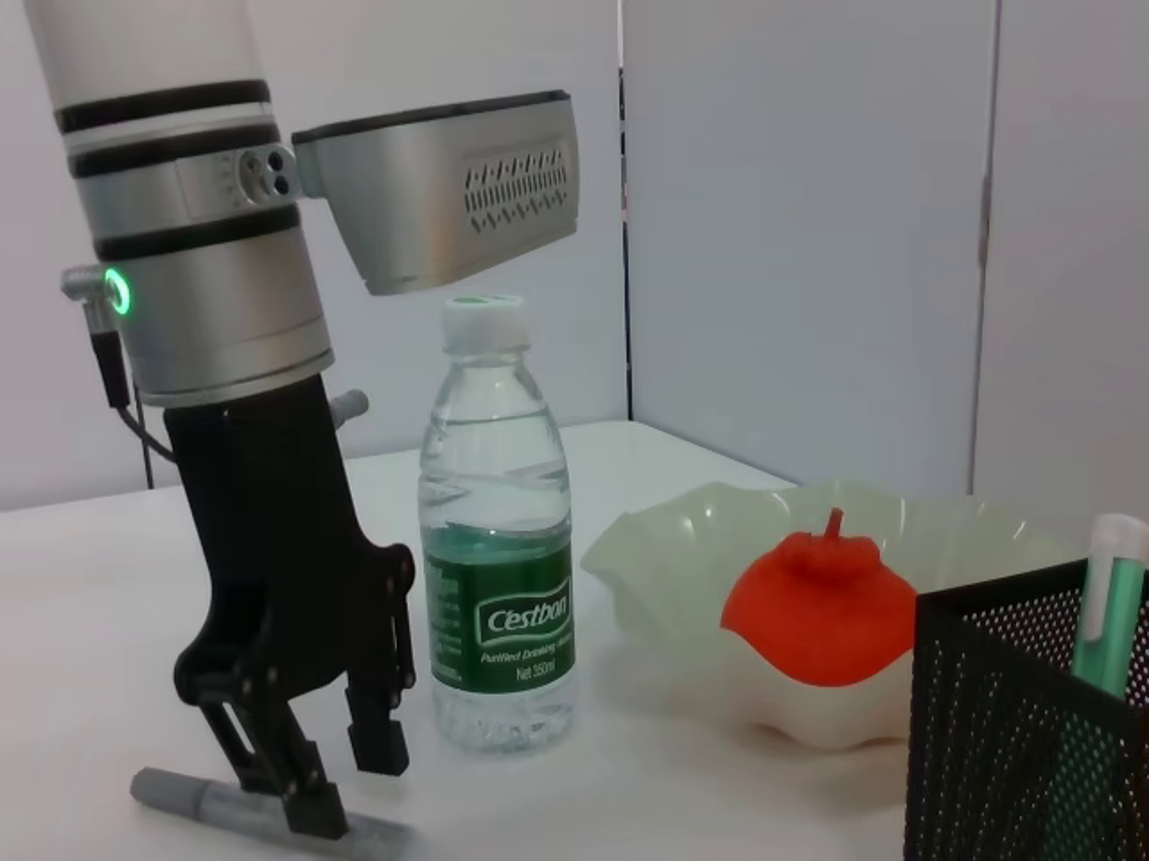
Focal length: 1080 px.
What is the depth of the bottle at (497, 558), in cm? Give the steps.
True size ≈ 17.8 cm
Opposite edges: (481, 296), (510, 751)
Size in pixels = √((510 - 481)² + (751 - 296)²) = 456 px
Distance from the camera = focal length × true size / size in pixels = 1080 × 17.8 / 456 = 42.2 cm
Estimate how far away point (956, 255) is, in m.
0.599
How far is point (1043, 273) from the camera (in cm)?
54.9
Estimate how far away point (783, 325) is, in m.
0.749
